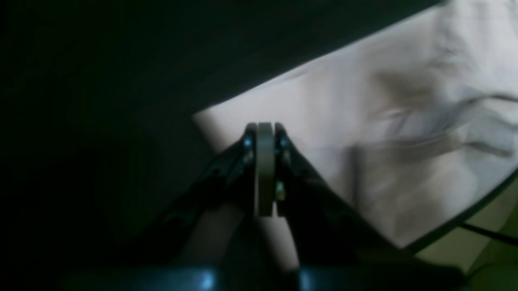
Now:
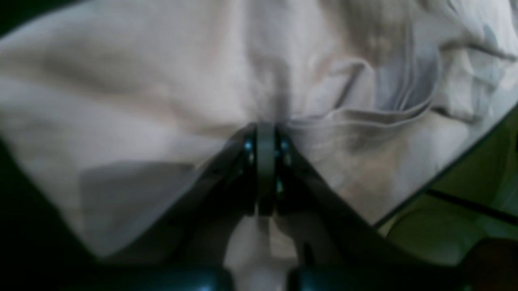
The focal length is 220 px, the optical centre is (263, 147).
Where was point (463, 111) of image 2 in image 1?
[491, 146]
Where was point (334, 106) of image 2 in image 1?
[383, 142]
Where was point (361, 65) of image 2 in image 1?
[401, 116]
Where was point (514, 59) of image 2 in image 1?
out of view
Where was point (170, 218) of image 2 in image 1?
on the gripper
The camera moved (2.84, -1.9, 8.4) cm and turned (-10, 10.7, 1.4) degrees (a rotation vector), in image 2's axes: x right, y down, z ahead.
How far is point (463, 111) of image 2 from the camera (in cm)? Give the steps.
In image 1: (491, 146)
Lens distortion: small
Without the rotation = (491, 146) rotated by (10, -10.7, -1.4) degrees = (421, 106)
Disparity in x = 421 − 463 = -42 px
Pixels from centre = 421 − 263 = 158 px
Depth = (focal length × move right − pixels from centre × move ahead) ÷ disparity = (220 × 2.84 − 158 × 8.4) ÷ (-42) = (624.8 − 1327.2) ÷ (-42) = -702.4 ÷ (-42) = 16.7 cm
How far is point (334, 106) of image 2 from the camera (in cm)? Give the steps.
In image 1: (383, 142)
Lens distortion: small
Without the rotation = (383, 142) rotated by (10, -10.7, -1.4) degrees = (335, 103)
Disparity in y = 103 − 106 = -3 px, too small to triangulate
Estimated depth ≈ 13.1 cm
